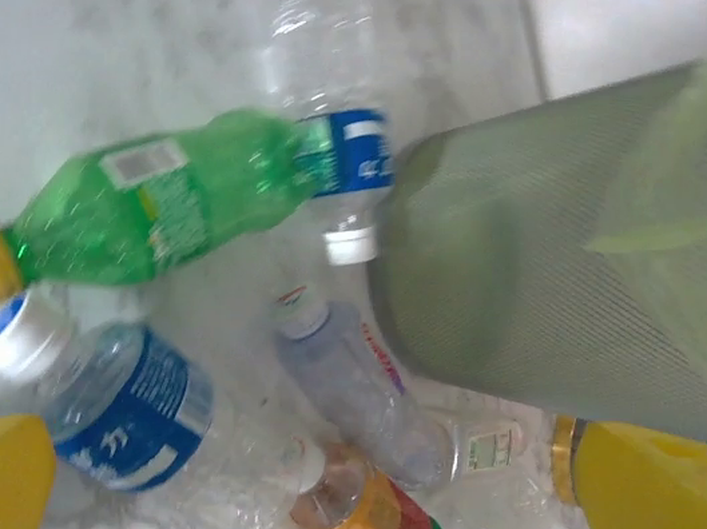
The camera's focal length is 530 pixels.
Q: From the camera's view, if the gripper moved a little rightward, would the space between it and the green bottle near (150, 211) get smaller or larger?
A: larger
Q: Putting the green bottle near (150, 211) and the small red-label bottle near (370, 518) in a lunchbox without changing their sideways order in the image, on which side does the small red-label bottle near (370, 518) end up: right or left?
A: right
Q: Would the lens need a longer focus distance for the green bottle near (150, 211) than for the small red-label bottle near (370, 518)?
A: no
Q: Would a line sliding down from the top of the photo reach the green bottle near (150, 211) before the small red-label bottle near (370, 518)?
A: yes
